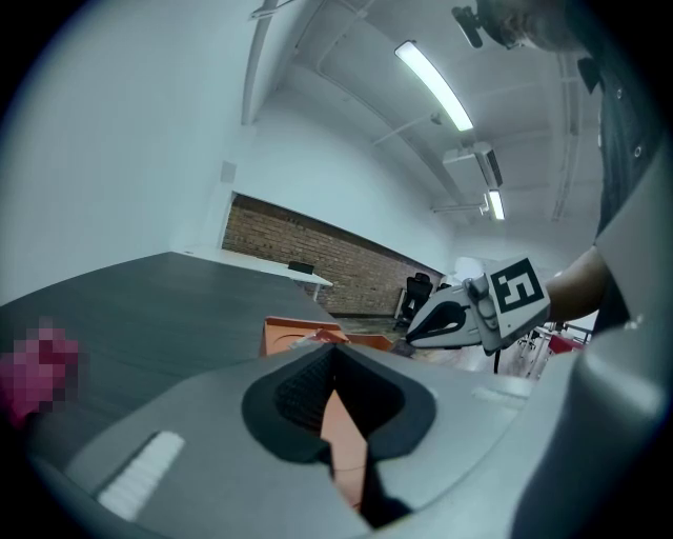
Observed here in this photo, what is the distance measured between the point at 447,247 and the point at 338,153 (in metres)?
3.63

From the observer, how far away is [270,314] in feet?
1.41

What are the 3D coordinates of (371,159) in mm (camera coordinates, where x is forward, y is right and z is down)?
(2129, 578, -1644)

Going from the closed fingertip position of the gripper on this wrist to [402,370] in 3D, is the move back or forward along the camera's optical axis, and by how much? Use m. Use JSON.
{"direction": "back", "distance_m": 0.048}

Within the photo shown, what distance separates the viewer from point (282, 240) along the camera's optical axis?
185.4 centimetres

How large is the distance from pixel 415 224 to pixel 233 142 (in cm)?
310.7

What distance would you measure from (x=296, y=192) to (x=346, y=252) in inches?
42.60

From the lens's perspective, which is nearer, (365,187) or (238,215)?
(238,215)

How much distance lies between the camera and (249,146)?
4.323ft

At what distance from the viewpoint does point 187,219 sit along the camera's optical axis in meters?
0.82

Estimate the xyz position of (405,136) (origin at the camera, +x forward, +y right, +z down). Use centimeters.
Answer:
(184.0, 105.2, -192.8)

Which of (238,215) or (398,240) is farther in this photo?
(398,240)

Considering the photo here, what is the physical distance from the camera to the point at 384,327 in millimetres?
2504

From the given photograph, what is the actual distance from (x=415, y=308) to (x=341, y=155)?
2.50 metres

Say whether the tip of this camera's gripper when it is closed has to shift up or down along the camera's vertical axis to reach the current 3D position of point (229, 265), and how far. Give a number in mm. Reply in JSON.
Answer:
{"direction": "up", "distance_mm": 62}

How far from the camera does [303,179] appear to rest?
5.682 ft

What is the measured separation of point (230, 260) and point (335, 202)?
147.0 cm

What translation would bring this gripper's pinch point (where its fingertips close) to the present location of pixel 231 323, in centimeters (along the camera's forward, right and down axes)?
(20.2, -23.7, 7.4)

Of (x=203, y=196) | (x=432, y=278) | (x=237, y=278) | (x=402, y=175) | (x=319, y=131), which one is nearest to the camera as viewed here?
(x=237, y=278)

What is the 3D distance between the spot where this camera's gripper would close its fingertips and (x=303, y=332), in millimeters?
149

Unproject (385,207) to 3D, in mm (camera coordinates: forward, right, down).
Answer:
(2407, 827, -954)

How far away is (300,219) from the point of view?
191.4cm

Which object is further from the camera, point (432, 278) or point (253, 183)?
point (432, 278)

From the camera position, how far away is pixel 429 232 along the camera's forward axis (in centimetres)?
314.4

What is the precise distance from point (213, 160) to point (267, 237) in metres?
0.98

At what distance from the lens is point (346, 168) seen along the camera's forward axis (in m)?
1.97

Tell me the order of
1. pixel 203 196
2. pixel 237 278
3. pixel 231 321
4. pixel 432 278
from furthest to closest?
pixel 432 278 → pixel 203 196 → pixel 237 278 → pixel 231 321
